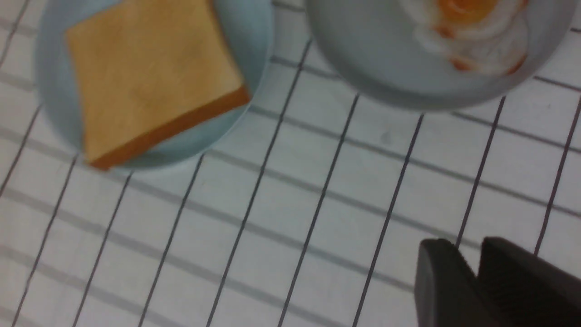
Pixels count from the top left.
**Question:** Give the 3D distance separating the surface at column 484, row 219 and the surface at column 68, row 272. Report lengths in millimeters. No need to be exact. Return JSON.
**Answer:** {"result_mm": 308}

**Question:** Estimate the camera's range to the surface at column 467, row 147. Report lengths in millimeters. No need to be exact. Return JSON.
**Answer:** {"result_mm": 288}

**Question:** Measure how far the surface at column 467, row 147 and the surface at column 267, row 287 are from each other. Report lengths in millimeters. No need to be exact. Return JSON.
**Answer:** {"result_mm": 172}

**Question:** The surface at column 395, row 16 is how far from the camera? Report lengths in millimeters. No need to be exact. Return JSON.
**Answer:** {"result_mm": 307}

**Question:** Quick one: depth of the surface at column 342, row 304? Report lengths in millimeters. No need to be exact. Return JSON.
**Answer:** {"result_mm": 285}

